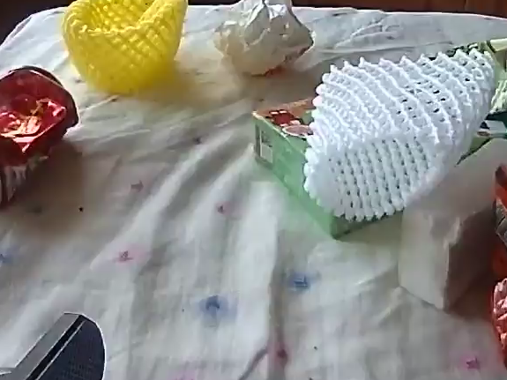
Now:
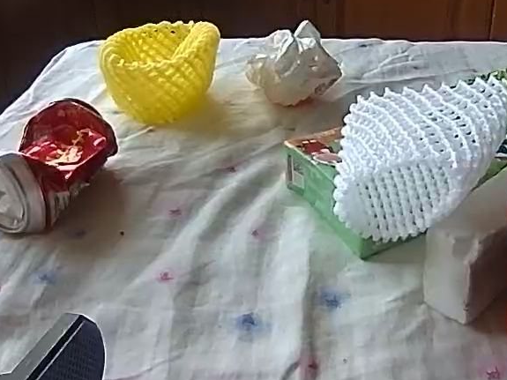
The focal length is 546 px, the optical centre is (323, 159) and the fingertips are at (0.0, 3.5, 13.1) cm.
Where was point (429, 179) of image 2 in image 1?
[406, 155]
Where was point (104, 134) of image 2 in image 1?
[64, 104]
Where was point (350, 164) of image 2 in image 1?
[323, 137]
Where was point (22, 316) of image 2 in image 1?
out of view
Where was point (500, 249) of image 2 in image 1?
[481, 231]
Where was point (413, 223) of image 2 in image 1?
[389, 201]
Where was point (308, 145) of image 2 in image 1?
[277, 117]
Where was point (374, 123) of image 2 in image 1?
[348, 95]
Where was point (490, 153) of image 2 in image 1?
[473, 129]
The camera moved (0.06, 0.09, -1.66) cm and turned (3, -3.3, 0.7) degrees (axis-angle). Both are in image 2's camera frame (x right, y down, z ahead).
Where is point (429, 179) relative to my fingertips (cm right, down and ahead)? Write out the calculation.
In image 1: (406, 155)
Lens distortion: too large to triangulate
Depth by eye ≈ 23.1 cm
Right of the camera = (x - centre x) · depth / focal length = (429 - 323) · 23.1 / 546 = 4.5 cm
Down from the camera = (y - centre y) · depth / focal length = (179 - 159) · 23.1 / 546 = 0.8 cm
From the fingertips = (right, down, depth) - fingertips = (4.5, 0.8, 23.1) - (0.0, 3.5, 13.1) = (4.5, -2.7, 10.0) cm
Between the fingers? no
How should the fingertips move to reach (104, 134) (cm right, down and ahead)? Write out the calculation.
In image 1: (64, 104)
Lens distortion: too large to triangulate
Depth by eye ≈ 32.7 cm
Right of the camera ≈ -13.9 cm
Down from the camera ≈ -1.6 cm
From the fingertips = (right, down, depth) - fingertips = (-13.9, -1.6, 32.7) - (0.0, 3.5, 13.1) = (-13.9, -5.1, 19.6) cm
Between the fingers? no
